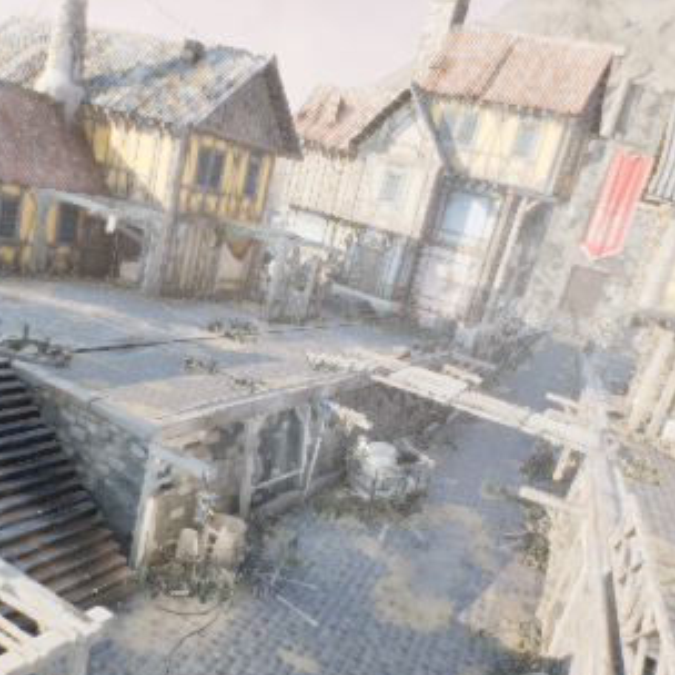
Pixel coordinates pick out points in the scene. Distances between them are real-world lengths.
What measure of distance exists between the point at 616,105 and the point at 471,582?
2307 inches

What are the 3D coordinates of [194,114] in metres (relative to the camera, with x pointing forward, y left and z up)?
(24.28, 4.78, 7.21)

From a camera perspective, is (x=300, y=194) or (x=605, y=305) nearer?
(x=300, y=194)

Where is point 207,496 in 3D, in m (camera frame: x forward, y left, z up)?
(13.09, 2.48, -3.03)

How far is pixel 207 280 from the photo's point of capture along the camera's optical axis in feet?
92.4

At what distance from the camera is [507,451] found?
29.5 metres

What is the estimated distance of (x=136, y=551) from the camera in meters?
13.8

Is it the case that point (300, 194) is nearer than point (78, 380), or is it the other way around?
point (78, 380)

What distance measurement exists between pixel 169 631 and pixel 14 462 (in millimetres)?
4571

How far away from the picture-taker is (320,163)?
118 ft

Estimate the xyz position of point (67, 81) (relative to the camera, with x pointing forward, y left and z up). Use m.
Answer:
(25.65, 9.47, 8.81)

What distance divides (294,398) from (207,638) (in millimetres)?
7026

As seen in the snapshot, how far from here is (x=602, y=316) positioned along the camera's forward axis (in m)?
59.0

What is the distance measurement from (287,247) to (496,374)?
16320 millimetres

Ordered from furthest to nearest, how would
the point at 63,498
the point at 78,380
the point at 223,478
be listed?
the point at 223,478 > the point at 78,380 > the point at 63,498

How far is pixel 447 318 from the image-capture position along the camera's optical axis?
31.4 metres

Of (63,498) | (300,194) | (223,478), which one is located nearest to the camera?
(63,498)

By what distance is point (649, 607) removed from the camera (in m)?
9.21

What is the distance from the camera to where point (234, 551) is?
14646 mm

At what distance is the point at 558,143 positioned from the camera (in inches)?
1172

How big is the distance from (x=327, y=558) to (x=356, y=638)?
311cm

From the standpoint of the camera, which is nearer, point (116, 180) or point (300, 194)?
point (116, 180)

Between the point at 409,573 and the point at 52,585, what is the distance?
8589 mm
